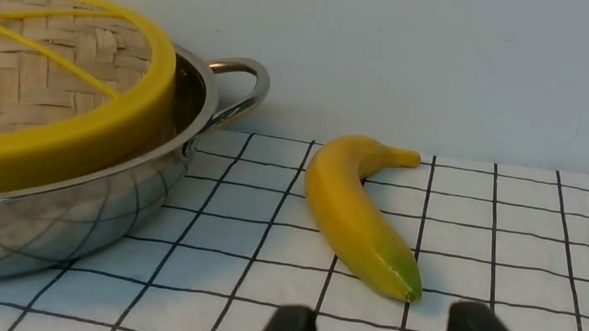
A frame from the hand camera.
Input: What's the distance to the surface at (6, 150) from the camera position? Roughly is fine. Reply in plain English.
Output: The scene depth at the surface at (6, 150) is 388 millimeters.
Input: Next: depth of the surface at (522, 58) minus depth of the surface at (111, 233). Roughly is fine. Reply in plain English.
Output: From the viewpoint, the surface at (522, 58) is farther than the surface at (111, 233) by approximately 110 millimeters.
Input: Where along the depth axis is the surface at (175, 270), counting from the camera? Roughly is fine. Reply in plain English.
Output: The camera is separated from the surface at (175, 270) by 447 millimeters.
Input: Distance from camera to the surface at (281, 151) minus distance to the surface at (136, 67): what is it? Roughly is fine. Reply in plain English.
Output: Along the depth axis, the surface at (281, 151) lies beyond the surface at (136, 67) by 120 millimeters.
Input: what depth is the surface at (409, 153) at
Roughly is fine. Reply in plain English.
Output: The depth of the surface at (409, 153) is 570 millimeters.
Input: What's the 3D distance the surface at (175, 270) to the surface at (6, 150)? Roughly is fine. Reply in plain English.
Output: The segment joining the surface at (175, 270) and the surface at (6, 150) has a length of 115 millimeters.
